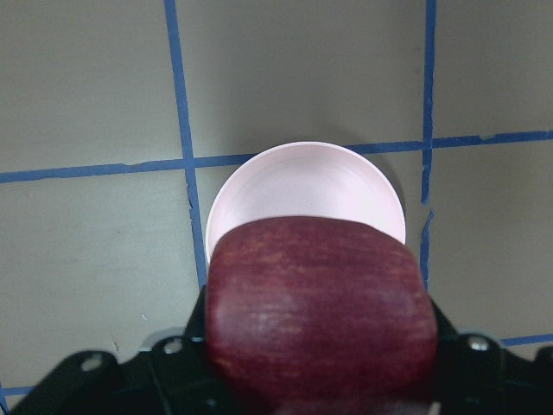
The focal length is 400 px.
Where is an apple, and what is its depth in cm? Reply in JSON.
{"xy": [321, 322], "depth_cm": 11.6}
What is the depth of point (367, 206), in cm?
41.1
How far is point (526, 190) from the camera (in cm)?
42.7
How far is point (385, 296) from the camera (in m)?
0.122
